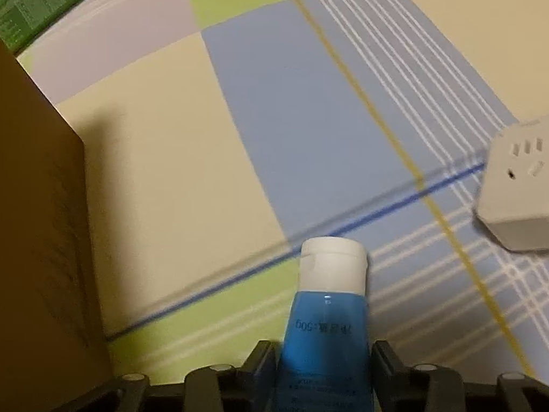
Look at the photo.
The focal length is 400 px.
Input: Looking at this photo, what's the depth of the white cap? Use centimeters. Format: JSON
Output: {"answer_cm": 15.3}
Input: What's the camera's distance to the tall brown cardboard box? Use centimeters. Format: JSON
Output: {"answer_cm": 9.9}
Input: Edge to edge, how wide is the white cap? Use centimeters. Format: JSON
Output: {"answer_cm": 2.6}
